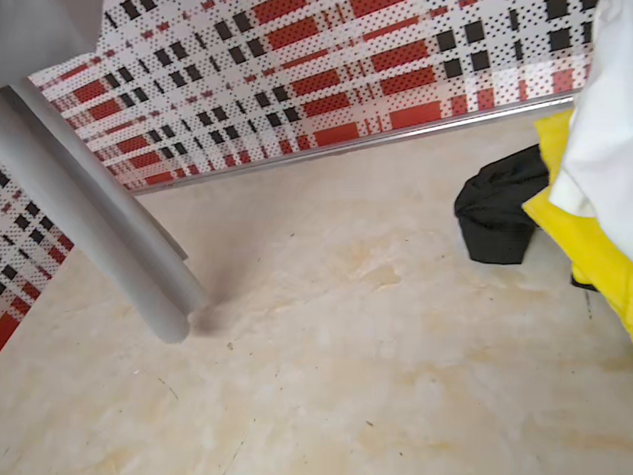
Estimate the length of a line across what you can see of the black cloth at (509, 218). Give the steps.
Real size ≈ 8.1 cm
Edge pixels: (490, 164), (523, 254)
Size in pixels = √((523 - 490)² + (254 - 164)²) = 96 px
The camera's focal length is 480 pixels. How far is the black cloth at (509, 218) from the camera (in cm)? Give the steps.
Distance = focal length · real size / size in pixels = 480 · 8.1 / 96 = 40.5 cm
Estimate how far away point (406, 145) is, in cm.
56.7
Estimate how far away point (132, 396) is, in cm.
52.4
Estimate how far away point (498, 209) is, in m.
0.394
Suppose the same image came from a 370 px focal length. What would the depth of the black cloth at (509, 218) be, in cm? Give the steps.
Distance = focal length · real size / size in pixels = 370 · 8.1 / 96 = 31.2 cm
